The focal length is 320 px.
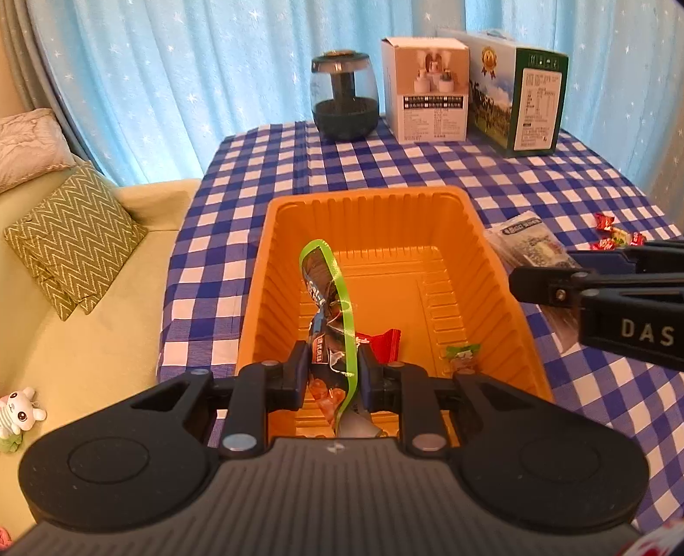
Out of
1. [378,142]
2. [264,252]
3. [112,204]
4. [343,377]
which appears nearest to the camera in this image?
[343,377]

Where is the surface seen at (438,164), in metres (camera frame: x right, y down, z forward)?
(0.155, -0.181, 0.479)

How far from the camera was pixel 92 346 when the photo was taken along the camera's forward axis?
2.260 ft

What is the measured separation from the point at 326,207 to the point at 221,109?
0.736 m

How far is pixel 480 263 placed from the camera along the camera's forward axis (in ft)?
0.883

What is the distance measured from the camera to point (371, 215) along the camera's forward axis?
13.39 inches

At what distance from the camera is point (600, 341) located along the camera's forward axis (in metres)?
0.086

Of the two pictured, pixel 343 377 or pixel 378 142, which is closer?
pixel 343 377

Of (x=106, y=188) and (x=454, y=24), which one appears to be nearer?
(x=454, y=24)

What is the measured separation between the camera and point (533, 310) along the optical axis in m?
0.289

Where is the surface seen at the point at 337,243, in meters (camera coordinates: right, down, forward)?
(-0.005, -0.039, 0.359)

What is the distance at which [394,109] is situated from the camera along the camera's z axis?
0.507m

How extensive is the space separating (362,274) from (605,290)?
264 millimetres

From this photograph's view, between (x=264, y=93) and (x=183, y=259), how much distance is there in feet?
2.099

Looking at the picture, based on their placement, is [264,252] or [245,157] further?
[245,157]

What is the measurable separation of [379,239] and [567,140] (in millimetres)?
541

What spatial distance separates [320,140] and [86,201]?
80.8 cm

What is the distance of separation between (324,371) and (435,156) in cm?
46.2

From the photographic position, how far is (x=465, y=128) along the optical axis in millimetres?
517

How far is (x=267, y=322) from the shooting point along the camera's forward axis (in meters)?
0.250

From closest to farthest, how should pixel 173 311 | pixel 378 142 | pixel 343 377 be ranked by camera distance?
pixel 343 377
pixel 173 311
pixel 378 142

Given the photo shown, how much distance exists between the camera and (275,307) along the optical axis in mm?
269

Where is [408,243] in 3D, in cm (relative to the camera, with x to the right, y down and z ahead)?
(7.5, -3.9, 35.9)
